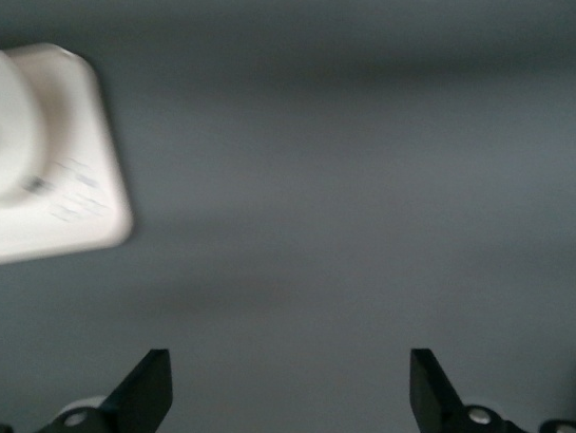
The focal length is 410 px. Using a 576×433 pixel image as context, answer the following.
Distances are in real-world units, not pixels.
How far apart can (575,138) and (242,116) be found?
368mm

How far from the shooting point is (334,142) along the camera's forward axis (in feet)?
1.483

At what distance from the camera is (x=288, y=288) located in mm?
493

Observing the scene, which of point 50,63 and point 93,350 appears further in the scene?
point 93,350

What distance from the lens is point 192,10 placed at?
1.427ft

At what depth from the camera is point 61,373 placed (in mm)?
542

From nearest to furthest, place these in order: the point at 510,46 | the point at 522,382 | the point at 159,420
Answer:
the point at 159,420, the point at 510,46, the point at 522,382

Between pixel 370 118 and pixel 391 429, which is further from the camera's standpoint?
pixel 391 429

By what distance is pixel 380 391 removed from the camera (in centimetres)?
51.3

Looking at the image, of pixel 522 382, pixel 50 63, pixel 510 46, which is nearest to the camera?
pixel 510 46

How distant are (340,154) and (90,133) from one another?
282mm

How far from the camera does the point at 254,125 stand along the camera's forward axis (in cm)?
45.5

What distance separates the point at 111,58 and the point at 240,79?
0.142 meters

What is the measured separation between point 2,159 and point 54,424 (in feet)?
1.539

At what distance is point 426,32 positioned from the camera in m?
0.420

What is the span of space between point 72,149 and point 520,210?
516mm

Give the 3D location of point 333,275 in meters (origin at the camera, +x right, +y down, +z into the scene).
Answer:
(0.055, 0.070, 0.485)

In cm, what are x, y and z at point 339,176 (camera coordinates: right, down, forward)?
(5.8, -4.5, 46.0)

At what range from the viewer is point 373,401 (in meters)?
0.517

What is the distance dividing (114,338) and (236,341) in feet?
0.512

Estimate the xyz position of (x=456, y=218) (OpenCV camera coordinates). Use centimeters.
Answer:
(19.4, 0.2, 45.9)

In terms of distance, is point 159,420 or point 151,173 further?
point 151,173

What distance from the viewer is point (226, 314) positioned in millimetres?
506
